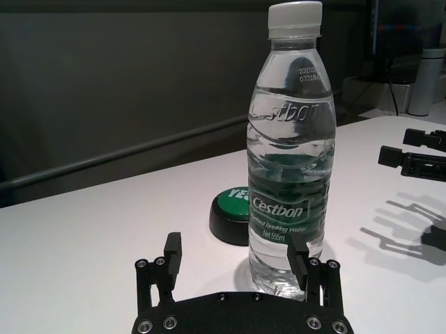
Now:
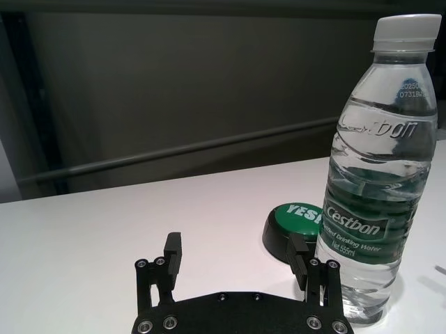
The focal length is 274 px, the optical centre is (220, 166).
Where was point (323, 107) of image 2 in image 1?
hidden
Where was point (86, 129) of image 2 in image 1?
[25, 138]
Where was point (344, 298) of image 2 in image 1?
[282, 276]
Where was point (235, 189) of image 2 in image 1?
[185, 183]
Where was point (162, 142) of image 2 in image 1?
[113, 142]
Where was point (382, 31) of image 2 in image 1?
[274, 19]
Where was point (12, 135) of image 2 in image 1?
out of view
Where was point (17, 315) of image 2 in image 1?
out of view
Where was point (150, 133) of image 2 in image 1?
[98, 134]
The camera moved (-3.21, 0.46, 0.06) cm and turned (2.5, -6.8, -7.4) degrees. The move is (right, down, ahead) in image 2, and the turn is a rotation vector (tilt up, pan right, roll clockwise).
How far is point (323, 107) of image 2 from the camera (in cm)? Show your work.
In image 1: hidden, so can't triangulate
Depth ~ 109.7 cm
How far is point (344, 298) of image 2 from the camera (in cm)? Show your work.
In image 1: (282, 276)
Lens distortion: small
Corrected for the turn = (282, 276) rotated by (-2.5, 6.8, 7.4) degrees = (302, 304)
Disparity in x = 302 - 344 = -42 px
Pixels from centre = 302 - 220 = 82 px
Depth = (focal length * move right - pixels from centre * move ahead) / disparity = (274 * (-3.21) - 82 * 0.06) / (-42) = (-879.54 - 4.92) / (-42) = -884.46 / (-42) = 21.1 cm
